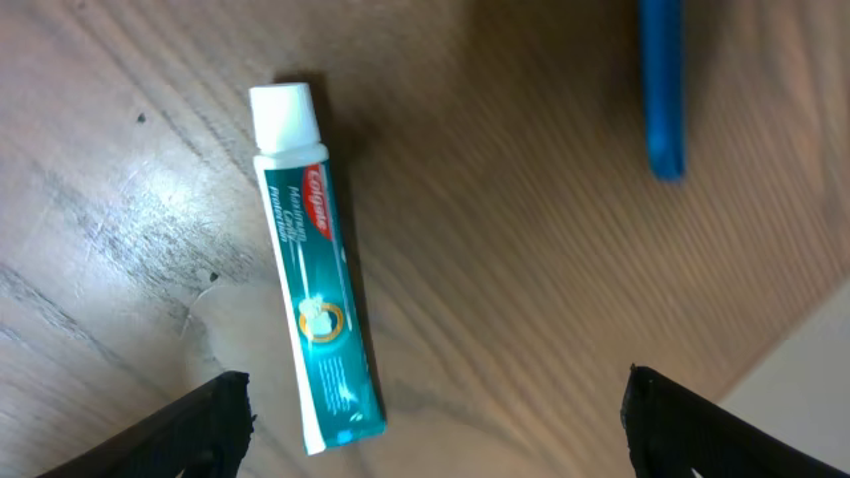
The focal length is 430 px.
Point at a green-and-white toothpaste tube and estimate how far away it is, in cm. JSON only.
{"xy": [340, 409], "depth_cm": 16.9}
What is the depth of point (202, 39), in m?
0.129
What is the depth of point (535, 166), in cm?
16.5
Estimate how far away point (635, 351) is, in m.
0.207
